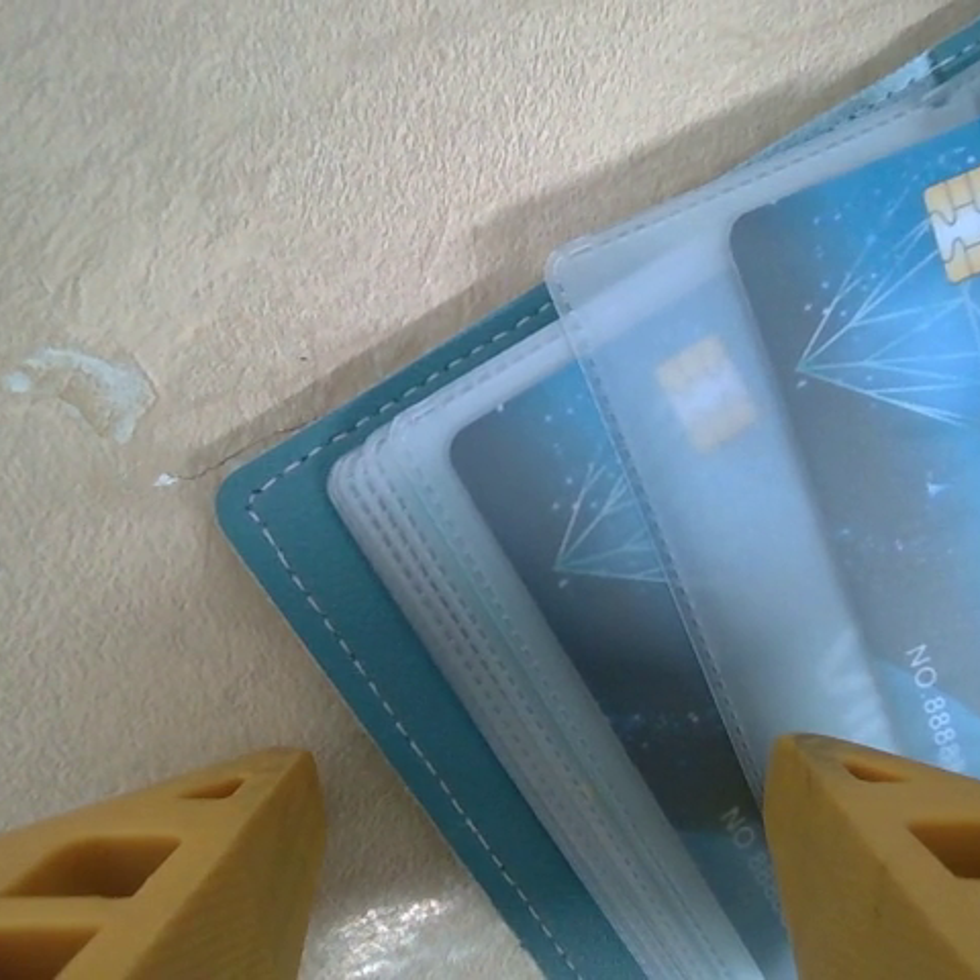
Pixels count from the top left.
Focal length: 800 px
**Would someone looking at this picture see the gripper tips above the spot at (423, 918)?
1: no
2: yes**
2

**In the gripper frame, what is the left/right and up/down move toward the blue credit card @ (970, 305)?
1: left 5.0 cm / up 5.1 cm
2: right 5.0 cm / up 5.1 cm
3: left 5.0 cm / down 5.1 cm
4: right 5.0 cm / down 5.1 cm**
2

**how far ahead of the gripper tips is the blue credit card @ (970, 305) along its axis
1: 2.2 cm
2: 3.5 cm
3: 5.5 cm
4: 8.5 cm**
1

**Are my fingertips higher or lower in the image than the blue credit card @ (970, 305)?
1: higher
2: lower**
2

